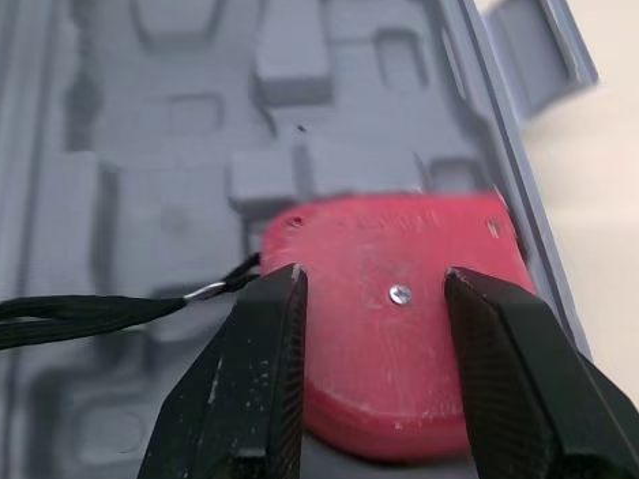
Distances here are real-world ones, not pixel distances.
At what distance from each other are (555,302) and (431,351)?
0.118 ft

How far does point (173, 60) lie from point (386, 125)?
0.064m

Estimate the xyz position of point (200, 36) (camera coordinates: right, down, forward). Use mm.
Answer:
(-35, -60, 157)

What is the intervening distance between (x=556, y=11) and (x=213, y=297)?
10.8 cm

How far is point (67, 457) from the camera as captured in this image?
10.5 cm

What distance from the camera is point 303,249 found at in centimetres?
10.7

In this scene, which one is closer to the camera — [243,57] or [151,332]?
[151,332]

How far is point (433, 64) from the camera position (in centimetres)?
15.0

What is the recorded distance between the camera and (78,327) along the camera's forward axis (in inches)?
4.19

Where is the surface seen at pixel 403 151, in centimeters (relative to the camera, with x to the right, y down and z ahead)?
(2.1, -2.2, 13.3)

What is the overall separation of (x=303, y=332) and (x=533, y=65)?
0.091 meters

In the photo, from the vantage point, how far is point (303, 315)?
9.4cm

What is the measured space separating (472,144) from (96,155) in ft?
0.310

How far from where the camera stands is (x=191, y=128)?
0.467 feet

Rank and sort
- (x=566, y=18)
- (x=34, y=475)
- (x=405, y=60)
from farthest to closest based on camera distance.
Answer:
(x=405, y=60) > (x=566, y=18) > (x=34, y=475)

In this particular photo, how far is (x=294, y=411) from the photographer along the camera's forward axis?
0.248ft

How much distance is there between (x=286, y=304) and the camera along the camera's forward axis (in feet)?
0.270

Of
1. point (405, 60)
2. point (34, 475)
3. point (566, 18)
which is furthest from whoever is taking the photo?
point (405, 60)

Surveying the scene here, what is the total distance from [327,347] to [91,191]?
0.233 feet

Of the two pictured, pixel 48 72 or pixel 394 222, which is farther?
pixel 48 72

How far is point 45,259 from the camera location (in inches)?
4.72

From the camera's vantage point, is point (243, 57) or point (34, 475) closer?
point (34, 475)

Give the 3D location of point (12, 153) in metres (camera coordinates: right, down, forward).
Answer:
(-0.073, -0.021, 0.128)
